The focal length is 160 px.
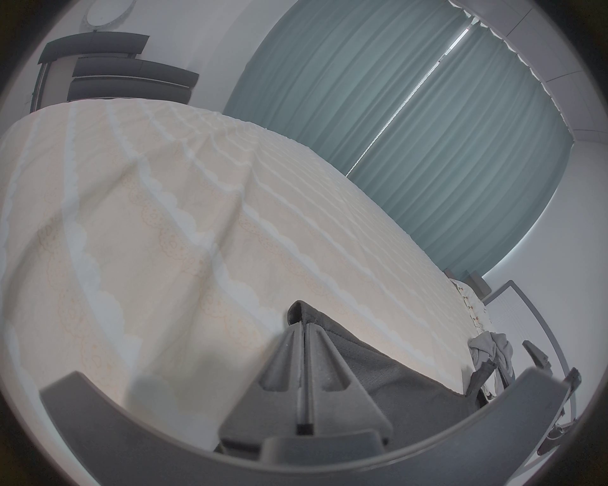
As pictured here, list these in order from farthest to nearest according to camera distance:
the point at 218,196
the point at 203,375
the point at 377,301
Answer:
the point at 377,301, the point at 218,196, the point at 203,375

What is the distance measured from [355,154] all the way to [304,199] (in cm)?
123.3

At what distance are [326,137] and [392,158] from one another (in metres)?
0.583

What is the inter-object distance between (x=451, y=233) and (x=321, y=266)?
1628 millimetres

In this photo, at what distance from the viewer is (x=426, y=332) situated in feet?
0.723

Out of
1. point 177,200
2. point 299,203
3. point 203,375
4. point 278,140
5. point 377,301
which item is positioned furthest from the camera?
point 278,140

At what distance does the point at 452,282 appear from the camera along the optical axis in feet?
3.363

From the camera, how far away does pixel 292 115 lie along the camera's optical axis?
4.158 feet

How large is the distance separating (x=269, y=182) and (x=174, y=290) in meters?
0.216

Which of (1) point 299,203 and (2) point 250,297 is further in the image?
(1) point 299,203

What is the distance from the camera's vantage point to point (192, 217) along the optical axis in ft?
0.387

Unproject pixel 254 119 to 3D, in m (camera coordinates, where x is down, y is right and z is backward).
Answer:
(-1.257, -0.497, -1.398)

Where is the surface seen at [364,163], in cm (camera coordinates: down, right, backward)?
(-65.9, 50.7, -123.4)

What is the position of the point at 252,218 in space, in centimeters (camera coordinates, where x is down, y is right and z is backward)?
(-2.6, -5.3, -16.5)

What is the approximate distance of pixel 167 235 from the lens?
0.095 metres

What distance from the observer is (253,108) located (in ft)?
4.434

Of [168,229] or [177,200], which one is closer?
[168,229]

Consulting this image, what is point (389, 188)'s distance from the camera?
1236mm

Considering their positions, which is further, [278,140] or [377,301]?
[278,140]

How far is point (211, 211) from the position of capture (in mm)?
134

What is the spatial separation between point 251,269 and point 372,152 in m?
1.432

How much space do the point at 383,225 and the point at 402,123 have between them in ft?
3.445

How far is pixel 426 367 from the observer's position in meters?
0.154
